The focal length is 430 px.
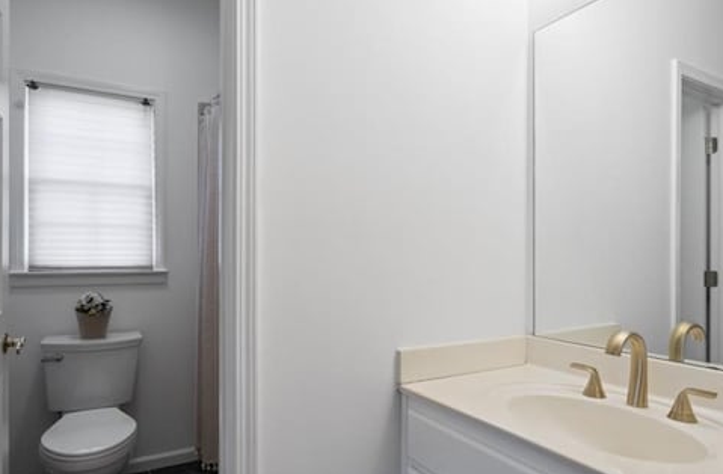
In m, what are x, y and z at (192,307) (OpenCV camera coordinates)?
(-0.97, 0.40, 2.43)

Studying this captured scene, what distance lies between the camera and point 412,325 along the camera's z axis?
131 centimetres

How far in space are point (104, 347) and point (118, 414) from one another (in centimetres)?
32

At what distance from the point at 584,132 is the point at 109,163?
2228mm

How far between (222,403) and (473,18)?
1.40 m

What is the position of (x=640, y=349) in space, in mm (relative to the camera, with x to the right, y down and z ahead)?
(717, 290, 1150)

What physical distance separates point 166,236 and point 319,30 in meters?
1.63

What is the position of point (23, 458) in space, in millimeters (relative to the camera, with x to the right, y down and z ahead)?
(-1637, 1069, 2016)

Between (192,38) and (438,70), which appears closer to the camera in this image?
(438,70)

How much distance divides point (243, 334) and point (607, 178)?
1229 millimetres

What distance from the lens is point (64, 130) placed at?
216 cm

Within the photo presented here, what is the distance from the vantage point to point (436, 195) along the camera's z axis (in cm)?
137

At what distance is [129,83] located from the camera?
7.46 ft

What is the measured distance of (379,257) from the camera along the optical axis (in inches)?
49.4

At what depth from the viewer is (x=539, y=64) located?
61.6 inches

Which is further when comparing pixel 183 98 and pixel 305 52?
pixel 183 98

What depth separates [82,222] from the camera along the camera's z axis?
7.18 feet

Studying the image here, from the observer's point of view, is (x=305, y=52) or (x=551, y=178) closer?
(x=305, y=52)

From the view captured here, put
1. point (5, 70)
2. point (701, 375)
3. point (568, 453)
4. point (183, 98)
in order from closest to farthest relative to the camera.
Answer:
point (568, 453) < point (701, 375) < point (5, 70) < point (183, 98)

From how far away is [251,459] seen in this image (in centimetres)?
104

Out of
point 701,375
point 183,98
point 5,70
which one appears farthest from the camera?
point 183,98

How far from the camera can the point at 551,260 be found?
5.04 feet

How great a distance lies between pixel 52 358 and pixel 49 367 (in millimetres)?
46
